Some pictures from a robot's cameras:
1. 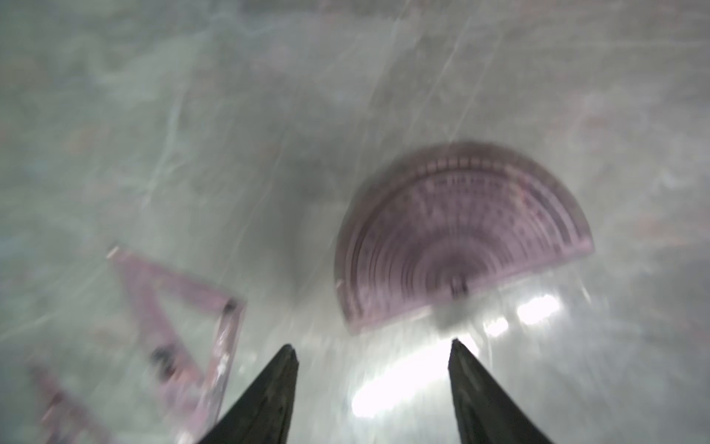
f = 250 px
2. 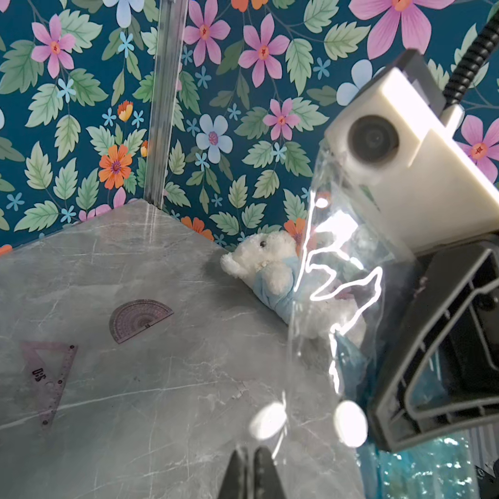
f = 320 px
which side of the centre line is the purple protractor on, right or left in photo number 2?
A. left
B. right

A.

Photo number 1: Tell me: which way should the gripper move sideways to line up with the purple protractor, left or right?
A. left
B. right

B.

